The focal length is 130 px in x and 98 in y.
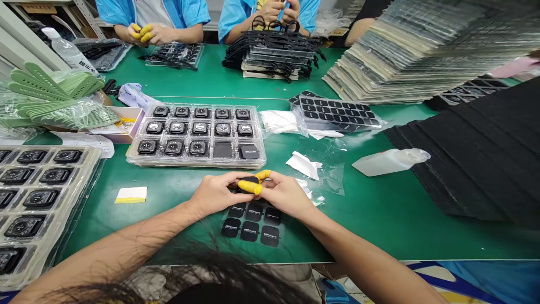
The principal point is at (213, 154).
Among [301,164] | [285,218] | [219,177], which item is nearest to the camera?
[219,177]

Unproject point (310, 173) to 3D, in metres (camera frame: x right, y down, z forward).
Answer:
(0.242, 0.062, 0.336)

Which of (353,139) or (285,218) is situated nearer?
(285,218)

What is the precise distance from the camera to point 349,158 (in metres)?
0.375

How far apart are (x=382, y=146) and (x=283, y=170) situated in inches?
14.00

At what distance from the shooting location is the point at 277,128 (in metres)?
0.391

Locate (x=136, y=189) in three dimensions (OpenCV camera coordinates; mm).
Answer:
(-178, 105, 307)

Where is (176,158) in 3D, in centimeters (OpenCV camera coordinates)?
(-8.4, 1.3, 29.8)

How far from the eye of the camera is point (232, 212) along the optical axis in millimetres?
270

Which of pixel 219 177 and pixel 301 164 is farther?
pixel 301 164

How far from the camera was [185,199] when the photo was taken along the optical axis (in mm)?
299

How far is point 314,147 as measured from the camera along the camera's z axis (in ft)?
1.291

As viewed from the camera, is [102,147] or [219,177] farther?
[102,147]

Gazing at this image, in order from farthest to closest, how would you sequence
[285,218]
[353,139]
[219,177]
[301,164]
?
[353,139]
[301,164]
[285,218]
[219,177]

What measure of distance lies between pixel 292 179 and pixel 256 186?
2.64 inches

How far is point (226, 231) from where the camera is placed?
25.7cm

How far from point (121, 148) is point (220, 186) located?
0.306 m

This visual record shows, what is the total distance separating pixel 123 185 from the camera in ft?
1.018

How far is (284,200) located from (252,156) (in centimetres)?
12.5

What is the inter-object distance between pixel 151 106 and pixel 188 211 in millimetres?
361

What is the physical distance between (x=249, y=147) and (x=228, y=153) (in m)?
0.050

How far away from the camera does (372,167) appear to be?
0.328 metres

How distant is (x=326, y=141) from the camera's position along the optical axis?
0.406 metres
